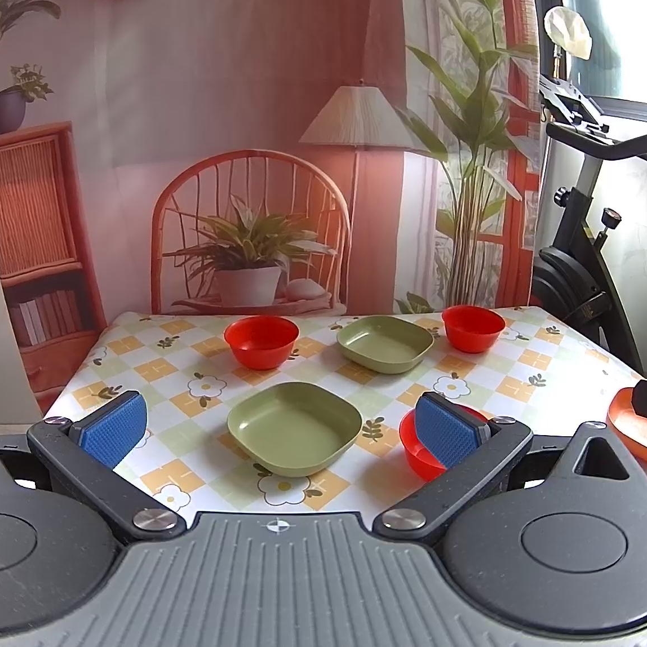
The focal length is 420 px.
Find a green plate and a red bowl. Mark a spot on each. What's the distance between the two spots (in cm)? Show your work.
Green plate: pixel (388, 345), depth ≈ 69.6 cm
Red bowl: pixel (476, 319), depth ≈ 70.6 cm
Difference in the image plane ≈ 17.7 cm
Depth difference = 70.6 − 69.6 = 1.0 cm
Distance = √(difference in the image plane² + depth difference²) = √(17.7² + 1.0²) = 17.7 cm
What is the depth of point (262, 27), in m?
0.66
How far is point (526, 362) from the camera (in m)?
0.62
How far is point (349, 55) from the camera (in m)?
0.71
